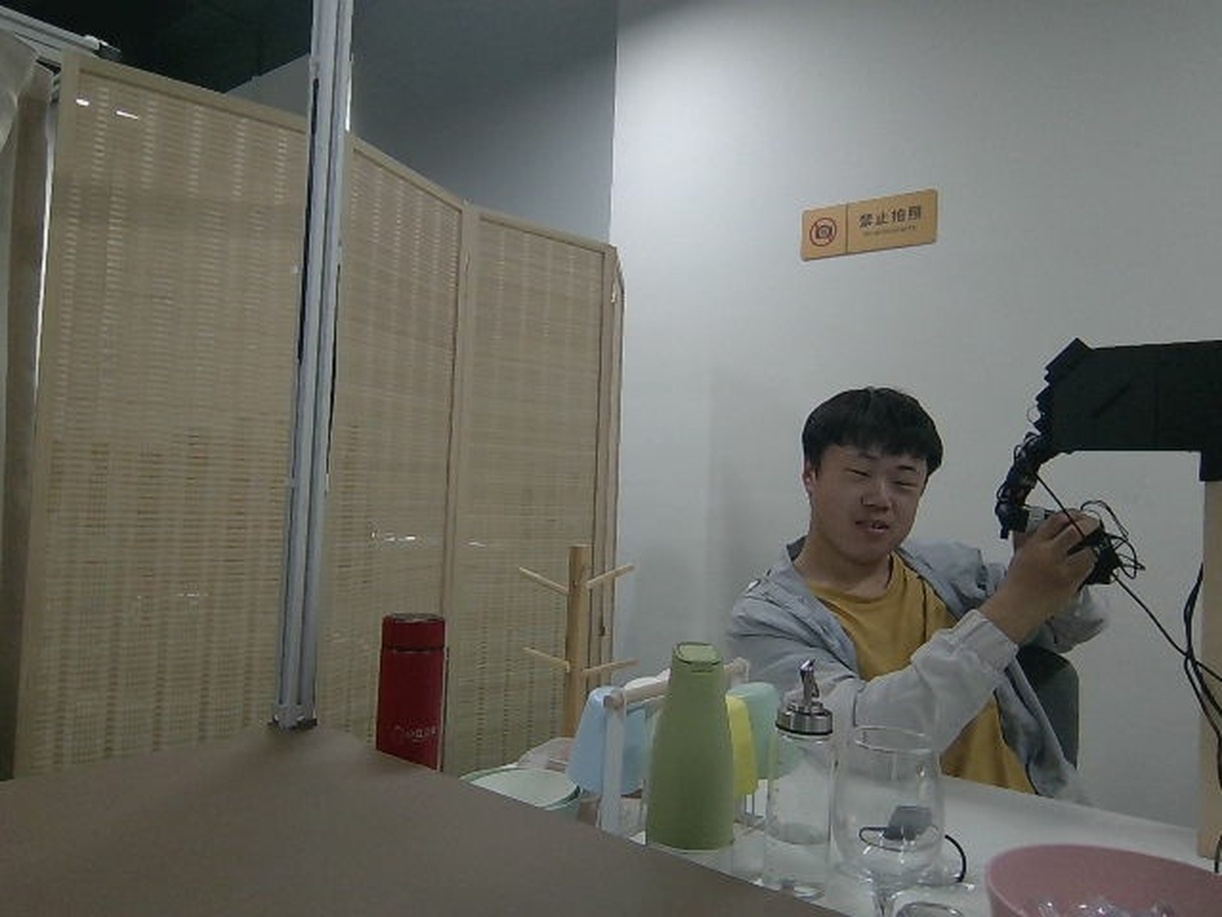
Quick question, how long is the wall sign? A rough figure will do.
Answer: Tip to tip, the wall sign measures about 0.4m.
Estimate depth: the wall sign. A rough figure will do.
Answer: From where the picture was taken, the wall sign is about 2.5m away.
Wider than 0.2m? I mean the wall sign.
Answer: No.
